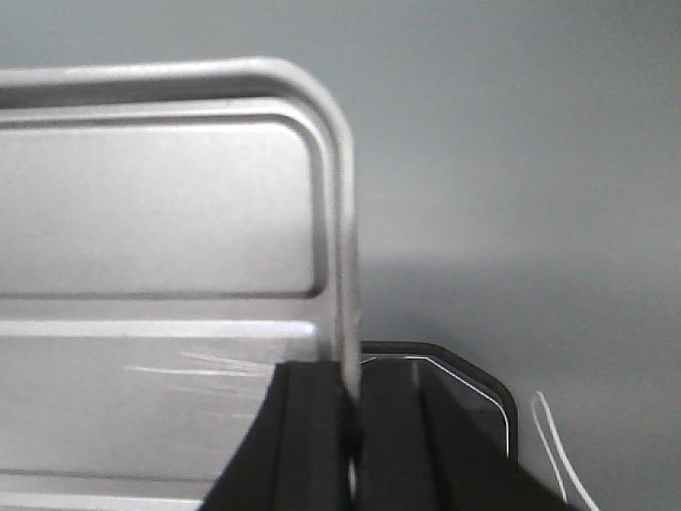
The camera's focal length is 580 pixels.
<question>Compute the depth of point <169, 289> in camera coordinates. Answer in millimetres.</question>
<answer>It's about 136 millimetres away.</answer>
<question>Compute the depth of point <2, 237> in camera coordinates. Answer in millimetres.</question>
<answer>It's about 138 millimetres away.</answer>
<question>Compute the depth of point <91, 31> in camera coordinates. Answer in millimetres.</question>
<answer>It's about 1203 millimetres away.</answer>
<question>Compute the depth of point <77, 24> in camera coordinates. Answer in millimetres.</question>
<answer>It's about 1205 millimetres away.</answer>
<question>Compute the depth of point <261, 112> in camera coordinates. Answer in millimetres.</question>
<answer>It's about 123 millimetres away.</answer>
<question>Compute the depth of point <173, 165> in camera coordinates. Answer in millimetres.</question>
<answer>It's about 129 millimetres away.</answer>
